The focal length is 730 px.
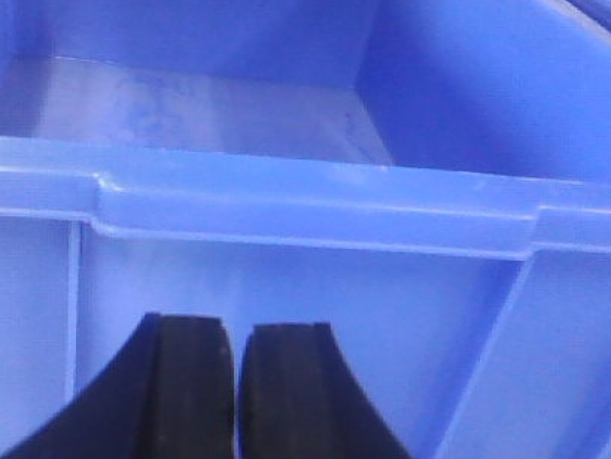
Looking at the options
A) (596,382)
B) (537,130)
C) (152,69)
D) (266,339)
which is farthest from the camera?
(152,69)

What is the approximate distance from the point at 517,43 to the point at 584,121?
3.23 inches

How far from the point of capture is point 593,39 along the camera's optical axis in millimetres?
369

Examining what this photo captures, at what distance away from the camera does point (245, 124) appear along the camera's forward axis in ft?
1.950

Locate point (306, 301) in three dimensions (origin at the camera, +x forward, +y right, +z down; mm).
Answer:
(237, 0, 23)

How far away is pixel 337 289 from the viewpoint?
0.235 meters

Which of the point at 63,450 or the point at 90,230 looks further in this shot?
the point at 90,230

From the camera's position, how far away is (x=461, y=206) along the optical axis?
8.37 inches

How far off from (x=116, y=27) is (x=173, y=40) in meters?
0.050

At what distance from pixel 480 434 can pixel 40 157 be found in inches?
7.98

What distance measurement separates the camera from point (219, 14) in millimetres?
623

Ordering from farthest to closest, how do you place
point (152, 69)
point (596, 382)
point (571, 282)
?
point (152, 69)
point (596, 382)
point (571, 282)

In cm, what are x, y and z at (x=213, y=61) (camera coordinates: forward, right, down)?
(65.2, -8.2, -15.1)

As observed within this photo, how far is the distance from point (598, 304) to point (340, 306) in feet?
0.296

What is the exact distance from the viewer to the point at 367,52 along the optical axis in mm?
668

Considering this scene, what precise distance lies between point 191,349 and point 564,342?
0.667ft

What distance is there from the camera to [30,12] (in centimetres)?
58.5

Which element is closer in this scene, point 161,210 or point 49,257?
point 161,210

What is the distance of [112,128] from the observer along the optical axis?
543 millimetres

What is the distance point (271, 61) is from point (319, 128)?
0.096 metres

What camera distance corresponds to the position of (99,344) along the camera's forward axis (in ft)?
0.773

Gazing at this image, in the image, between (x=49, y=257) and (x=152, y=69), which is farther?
(x=152, y=69)

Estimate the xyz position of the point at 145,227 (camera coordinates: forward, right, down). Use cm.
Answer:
(19.1, -4.2, 0.0)
